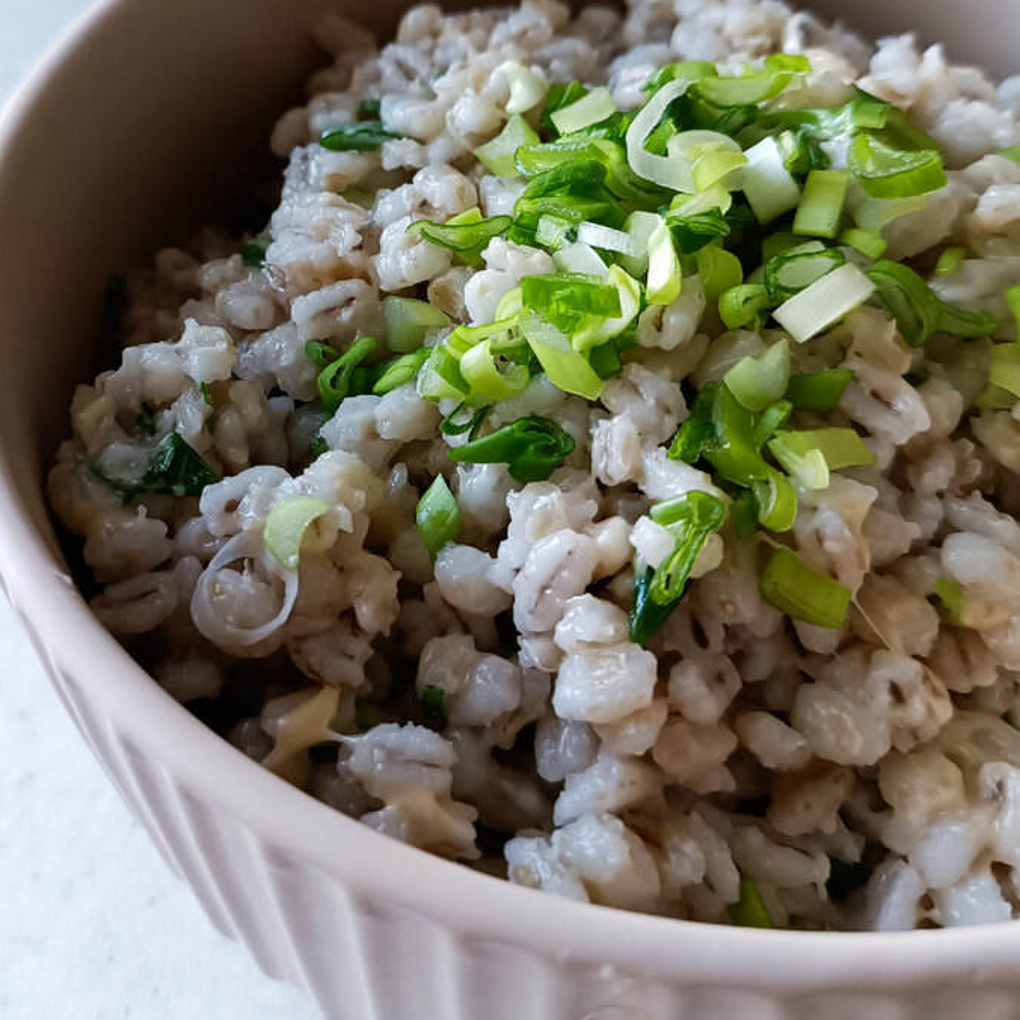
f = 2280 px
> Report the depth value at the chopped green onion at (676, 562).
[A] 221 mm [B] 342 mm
[A] 221 mm
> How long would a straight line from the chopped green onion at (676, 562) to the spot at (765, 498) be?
13 mm
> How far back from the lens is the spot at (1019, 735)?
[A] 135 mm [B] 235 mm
[B] 235 mm
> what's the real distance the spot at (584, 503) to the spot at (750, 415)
20 mm
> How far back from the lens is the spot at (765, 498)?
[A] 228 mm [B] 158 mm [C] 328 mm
[A] 228 mm
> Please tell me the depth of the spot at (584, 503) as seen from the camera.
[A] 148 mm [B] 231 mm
[B] 231 mm
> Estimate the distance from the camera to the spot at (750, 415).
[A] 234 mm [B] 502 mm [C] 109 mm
[A] 234 mm
